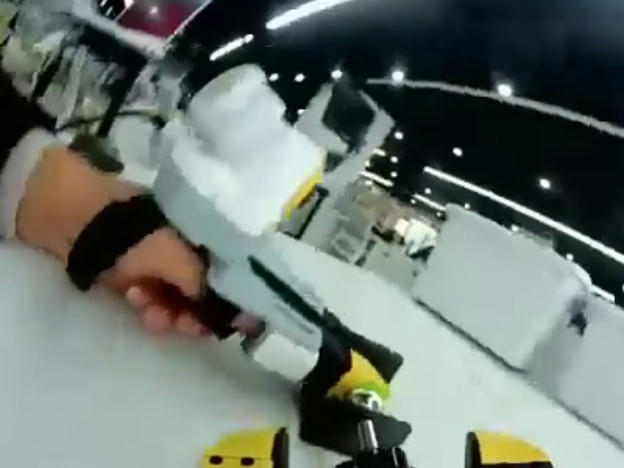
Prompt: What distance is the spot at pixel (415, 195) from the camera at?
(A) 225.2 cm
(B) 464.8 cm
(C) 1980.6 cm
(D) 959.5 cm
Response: (B)

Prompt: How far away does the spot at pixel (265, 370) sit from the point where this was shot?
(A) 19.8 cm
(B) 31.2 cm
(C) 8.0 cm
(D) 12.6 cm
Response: (A)

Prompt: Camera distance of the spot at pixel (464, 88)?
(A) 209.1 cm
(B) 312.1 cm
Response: (B)

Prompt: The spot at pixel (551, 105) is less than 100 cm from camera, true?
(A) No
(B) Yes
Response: (A)

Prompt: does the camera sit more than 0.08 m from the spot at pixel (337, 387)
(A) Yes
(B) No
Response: (A)

